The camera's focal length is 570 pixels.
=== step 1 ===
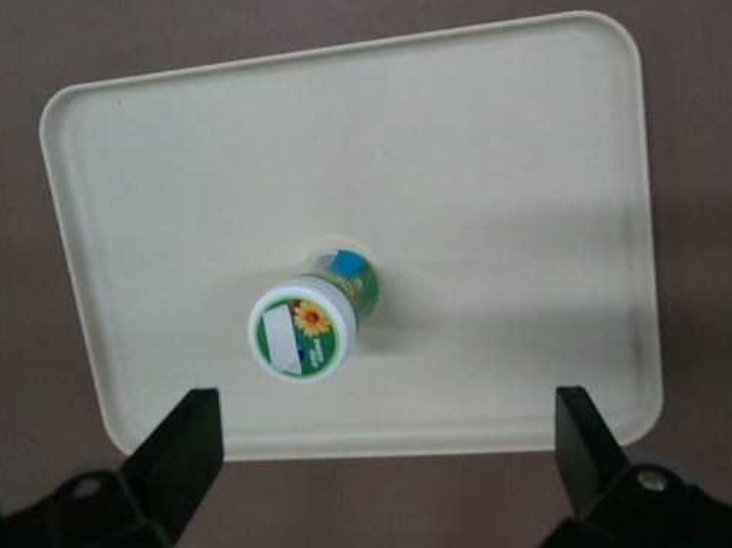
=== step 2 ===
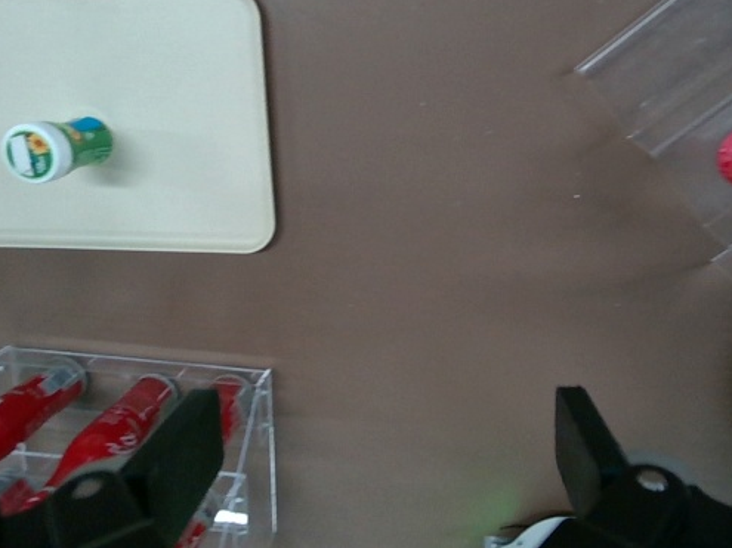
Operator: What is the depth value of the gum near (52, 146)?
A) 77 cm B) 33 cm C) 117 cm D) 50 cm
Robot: D
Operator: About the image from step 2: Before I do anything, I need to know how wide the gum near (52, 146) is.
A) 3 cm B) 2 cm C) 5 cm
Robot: C
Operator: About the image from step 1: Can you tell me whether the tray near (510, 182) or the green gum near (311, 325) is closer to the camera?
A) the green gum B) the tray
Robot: A
